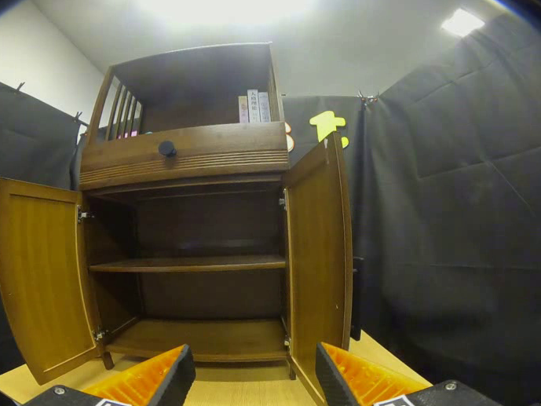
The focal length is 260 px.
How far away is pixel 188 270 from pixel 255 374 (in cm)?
38.9

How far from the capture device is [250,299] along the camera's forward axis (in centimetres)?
86.6

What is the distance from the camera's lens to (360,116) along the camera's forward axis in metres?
1.386

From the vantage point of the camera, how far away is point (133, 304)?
2.449 feet

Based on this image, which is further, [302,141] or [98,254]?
[302,141]

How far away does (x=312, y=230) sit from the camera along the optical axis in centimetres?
39.9

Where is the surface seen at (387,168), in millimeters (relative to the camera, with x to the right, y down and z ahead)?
(579, -209, 1151)

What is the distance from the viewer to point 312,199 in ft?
1.304

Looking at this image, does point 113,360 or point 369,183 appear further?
point 369,183

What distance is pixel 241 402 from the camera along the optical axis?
40.1cm

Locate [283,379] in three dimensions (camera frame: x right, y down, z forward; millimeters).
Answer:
(42, 522, 508)

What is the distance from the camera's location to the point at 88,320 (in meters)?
0.458

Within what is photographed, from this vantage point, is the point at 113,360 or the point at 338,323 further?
the point at 113,360

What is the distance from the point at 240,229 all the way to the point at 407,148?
2.850 ft

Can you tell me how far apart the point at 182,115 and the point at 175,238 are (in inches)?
22.59

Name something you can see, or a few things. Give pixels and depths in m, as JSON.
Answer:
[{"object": "brown wooden shoe cabinet", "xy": [185, 157], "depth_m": 0.564}, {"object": "bottom shelf", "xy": [206, 338], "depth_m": 0.640}]

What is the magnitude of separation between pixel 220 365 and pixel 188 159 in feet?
2.183

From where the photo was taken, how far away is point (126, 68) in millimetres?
680
